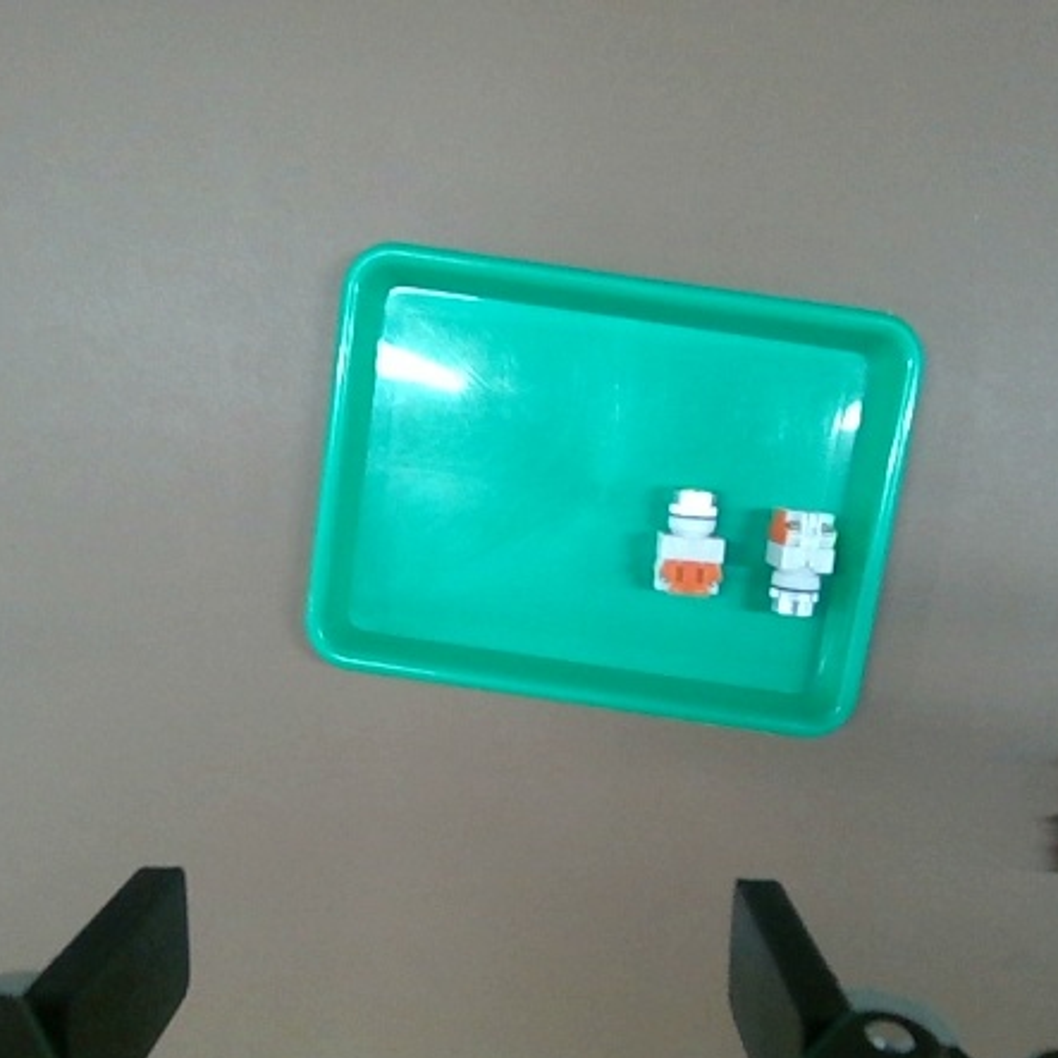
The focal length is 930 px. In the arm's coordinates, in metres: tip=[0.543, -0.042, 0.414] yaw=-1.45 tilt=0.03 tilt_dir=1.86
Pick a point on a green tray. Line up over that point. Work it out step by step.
Green tray: at (524, 411)
Where the gripper would land: (523, 619)
Gap right in the picture ~ 0.004 m
Gap up in the picture ~ 0.129 m
Picture right, in the arm's axes = (cos(yaw), sin(yaw)) = (cos(-1.45), sin(-1.45)) = (0.121, -0.993)
Picture up, in the arm's axes = (-sin(yaw), cos(yaw)) = (0.993, 0.121)
Move = gap right * picture right + gap up * picture up = 0.004 * (0.121, -0.993) + 0.129 * (0.993, 0.121) = (0.129, 0.012) m
New position = tip + move = (0.543, -0.042) + (0.129, 0.012) = (0.672, -0.030) m
Length of the move = sqrt(0.129**2 + 0.012**2) = 0.130 m
Already lined up (within 0.02 m)? 0.130 >= 0.02, so no
